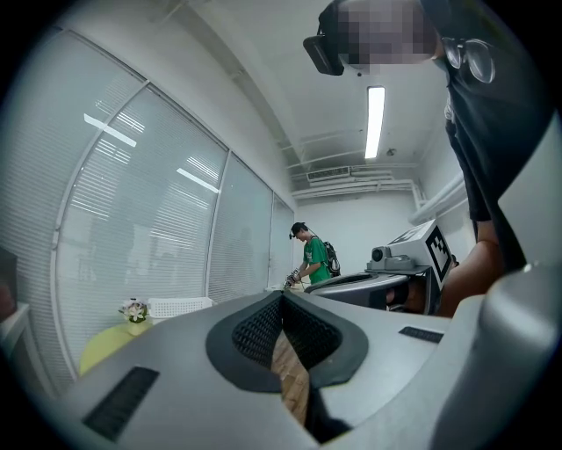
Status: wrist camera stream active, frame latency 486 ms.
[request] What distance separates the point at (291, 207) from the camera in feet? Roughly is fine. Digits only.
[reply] 10
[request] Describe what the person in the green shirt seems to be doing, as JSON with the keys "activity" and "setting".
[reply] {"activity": "standing and handling a device with the hands", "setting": "indoor room with glass partitions and blinds"}
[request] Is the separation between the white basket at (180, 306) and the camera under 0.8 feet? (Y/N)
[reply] N.
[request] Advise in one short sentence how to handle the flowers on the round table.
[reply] Grip the pot or base gently and keep it upright so the flowers aren't crushed.
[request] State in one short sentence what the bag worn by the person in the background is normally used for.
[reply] A backpack is normally used for carrying belongings on the back.
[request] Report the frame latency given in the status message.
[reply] 486 ms
